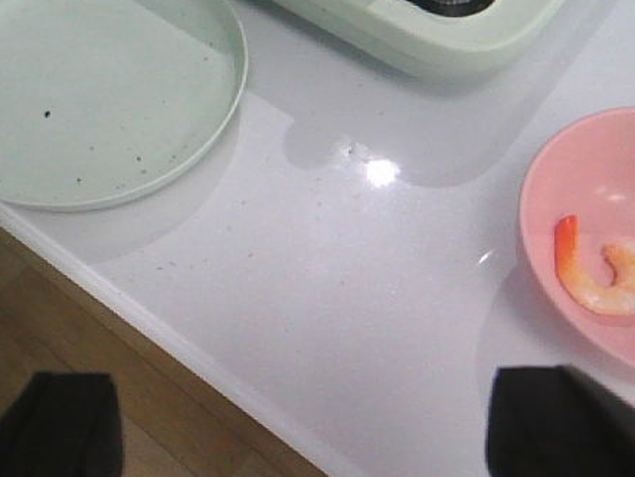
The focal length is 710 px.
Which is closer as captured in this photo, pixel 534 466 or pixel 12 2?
pixel 534 466

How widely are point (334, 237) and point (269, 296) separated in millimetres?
47

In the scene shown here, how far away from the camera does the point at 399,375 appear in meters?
0.33

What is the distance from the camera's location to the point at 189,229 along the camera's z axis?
0.36 metres

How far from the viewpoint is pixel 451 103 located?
0.41 meters

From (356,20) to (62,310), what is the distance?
94.0 centimetres

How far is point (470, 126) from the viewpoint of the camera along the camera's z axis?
1.310 feet

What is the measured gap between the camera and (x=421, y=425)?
0.32 m

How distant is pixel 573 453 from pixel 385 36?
305 millimetres

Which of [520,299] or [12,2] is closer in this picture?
[520,299]

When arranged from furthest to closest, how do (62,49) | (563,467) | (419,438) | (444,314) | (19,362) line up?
(19,362) > (62,49) > (444,314) > (419,438) > (563,467)

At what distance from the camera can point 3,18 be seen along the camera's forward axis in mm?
419

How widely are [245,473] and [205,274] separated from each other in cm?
76.9

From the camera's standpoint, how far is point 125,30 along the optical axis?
41.8cm

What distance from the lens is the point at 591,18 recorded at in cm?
43.9

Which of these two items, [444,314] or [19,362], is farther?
[19,362]

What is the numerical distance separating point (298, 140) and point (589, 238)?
15.8 centimetres

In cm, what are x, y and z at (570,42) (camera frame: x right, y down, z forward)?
(15.0, -11.7, 42.9)

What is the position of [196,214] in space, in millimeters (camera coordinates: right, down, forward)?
(-63, -13, 367)

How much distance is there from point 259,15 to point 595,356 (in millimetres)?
274

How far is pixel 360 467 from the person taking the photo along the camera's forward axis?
31.3 cm

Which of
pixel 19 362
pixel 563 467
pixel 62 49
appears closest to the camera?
pixel 563 467

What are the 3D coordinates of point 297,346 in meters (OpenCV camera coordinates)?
(-0.010, 0.051, 0.336)
